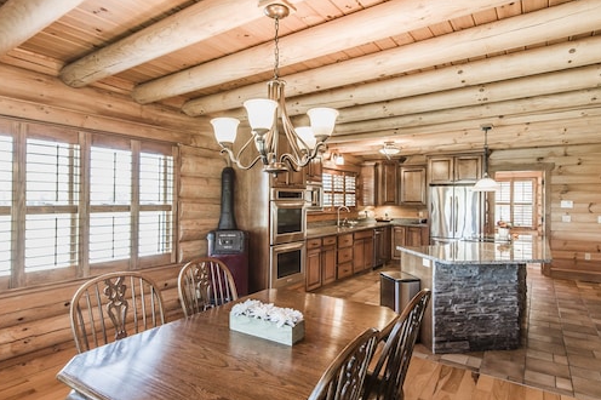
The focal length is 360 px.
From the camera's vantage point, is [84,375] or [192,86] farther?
[192,86]

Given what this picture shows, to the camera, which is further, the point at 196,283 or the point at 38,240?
the point at 38,240

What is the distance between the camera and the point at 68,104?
10.7 feet

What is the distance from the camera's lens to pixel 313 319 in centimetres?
202

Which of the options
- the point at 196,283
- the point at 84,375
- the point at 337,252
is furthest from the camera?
the point at 337,252

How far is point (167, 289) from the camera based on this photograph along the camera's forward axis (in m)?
4.16

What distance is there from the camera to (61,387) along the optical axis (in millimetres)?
2654

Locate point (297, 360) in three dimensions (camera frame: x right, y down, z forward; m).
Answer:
(-0.01, 0.66, 1.51)

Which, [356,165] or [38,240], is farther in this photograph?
[356,165]

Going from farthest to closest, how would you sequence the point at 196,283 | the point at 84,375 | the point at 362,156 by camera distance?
1. the point at 362,156
2. the point at 196,283
3. the point at 84,375

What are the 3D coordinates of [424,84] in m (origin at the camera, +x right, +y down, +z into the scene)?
(1.11, -1.03, 3.26)

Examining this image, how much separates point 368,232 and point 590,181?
386 cm

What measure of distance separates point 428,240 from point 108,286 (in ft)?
21.5

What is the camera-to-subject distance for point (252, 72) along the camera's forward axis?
285 centimetres

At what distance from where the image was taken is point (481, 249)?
4048mm

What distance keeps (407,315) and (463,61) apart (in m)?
2.38

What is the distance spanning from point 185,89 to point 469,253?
3128 mm

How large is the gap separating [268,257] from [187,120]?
6.36 ft

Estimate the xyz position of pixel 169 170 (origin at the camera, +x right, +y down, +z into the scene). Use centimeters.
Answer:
(-153, -34, 421)

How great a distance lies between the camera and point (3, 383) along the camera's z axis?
268 cm

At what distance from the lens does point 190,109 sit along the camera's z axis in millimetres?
4211

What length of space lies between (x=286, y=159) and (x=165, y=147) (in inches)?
96.6

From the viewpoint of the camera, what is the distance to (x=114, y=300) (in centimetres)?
196
